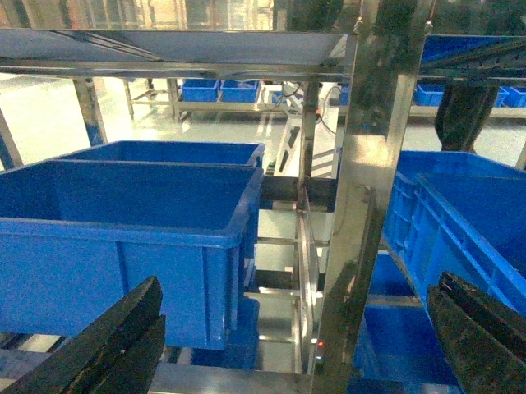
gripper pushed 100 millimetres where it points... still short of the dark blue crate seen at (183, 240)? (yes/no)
yes
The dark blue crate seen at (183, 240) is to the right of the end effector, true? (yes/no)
no
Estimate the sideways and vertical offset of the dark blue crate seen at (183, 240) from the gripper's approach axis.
left by 98 millimetres, down by 139 millimetres
